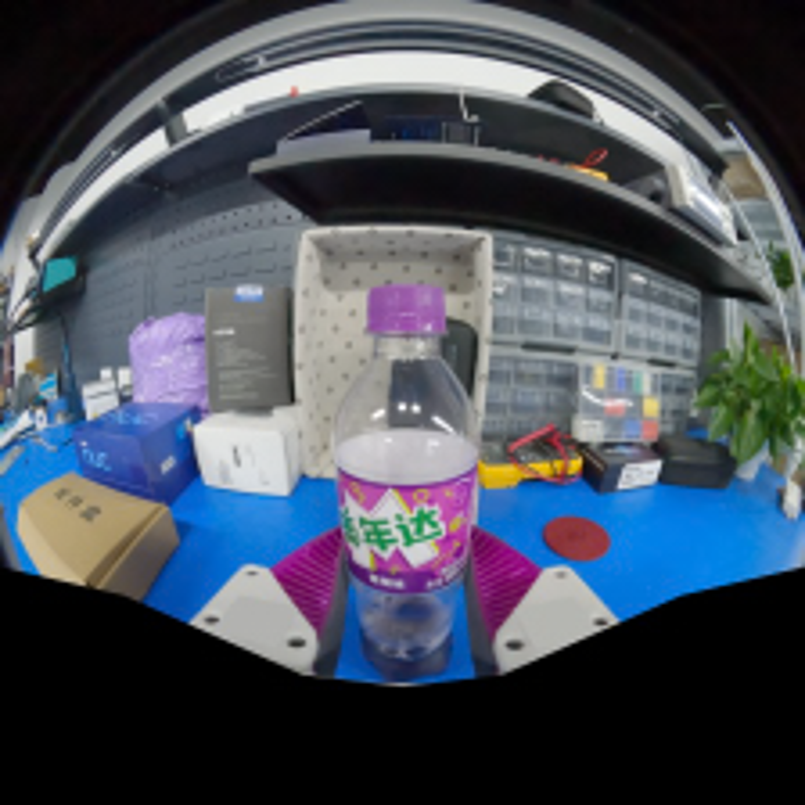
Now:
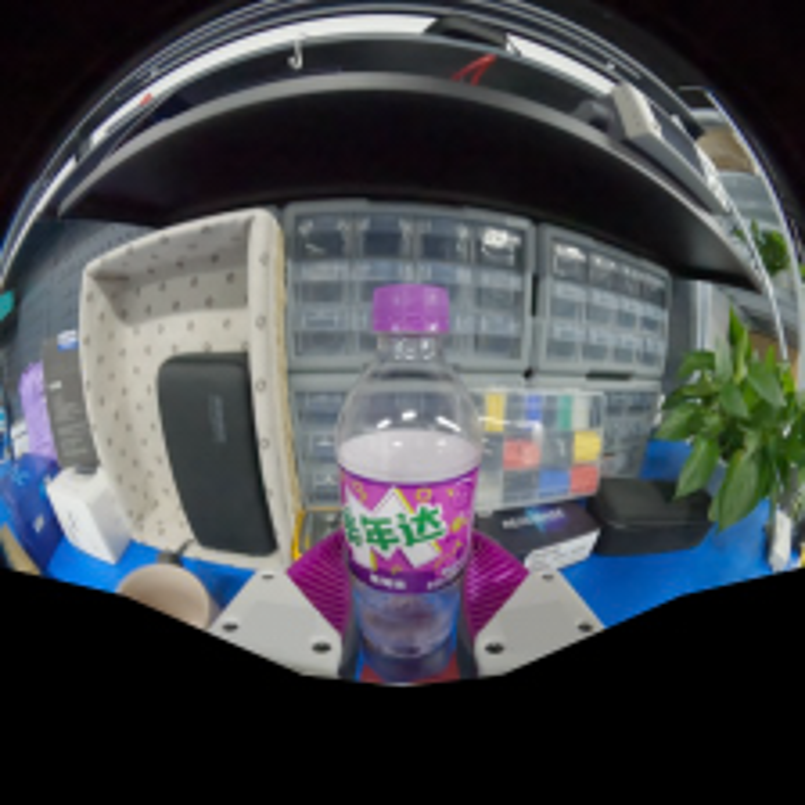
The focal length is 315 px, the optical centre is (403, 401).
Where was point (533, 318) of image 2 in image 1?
[617, 320]
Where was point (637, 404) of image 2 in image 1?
[681, 386]
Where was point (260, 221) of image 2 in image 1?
[489, 240]
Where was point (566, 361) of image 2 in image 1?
[636, 350]
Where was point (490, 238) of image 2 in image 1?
[594, 267]
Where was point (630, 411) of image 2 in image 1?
[676, 391]
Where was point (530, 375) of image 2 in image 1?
[615, 357]
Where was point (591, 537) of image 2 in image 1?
[657, 464]
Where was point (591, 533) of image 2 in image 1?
[657, 461]
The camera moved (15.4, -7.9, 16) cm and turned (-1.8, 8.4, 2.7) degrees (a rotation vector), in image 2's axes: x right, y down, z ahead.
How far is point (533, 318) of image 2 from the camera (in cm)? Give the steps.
Match in image 1: (617, 320)
Lens distortion: too large to triangulate
Depth ~ 33.9 cm
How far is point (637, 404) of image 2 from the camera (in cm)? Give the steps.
Match in image 1: (681, 386)
Lens distortion: too large to triangulate
Depth ~ 39.0 cm
